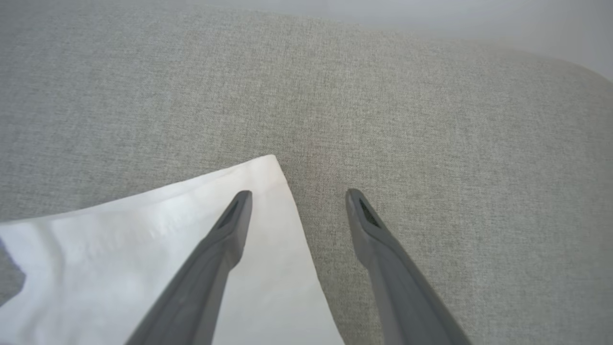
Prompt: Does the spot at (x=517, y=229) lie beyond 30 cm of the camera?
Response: No

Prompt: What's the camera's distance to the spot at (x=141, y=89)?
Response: Estimated at 14.1 cm.

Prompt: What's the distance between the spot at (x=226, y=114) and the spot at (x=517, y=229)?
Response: Looks like 18.6 cm.

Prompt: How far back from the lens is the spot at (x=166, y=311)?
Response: Looks like 5.8 cm.

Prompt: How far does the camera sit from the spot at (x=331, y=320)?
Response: Roughly 11.5 cm.

